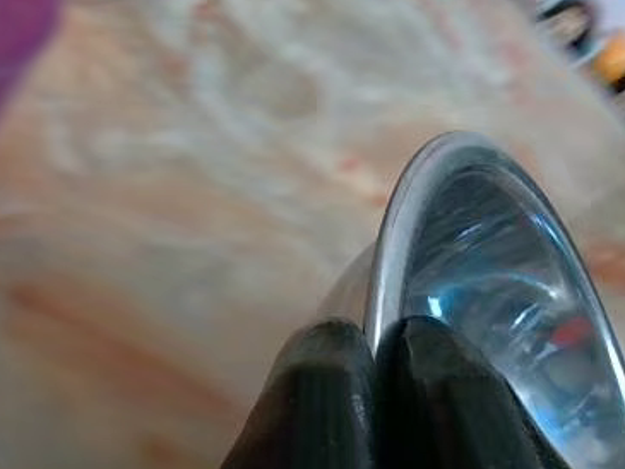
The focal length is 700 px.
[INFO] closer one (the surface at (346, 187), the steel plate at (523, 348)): the steel plate at (523, 348)
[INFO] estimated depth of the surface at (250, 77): 33.7cm
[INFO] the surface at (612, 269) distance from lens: 49.1cm
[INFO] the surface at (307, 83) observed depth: 36.9cm
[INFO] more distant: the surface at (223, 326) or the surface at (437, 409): the surface at (223, 326)
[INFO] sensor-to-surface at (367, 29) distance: 46.7cm
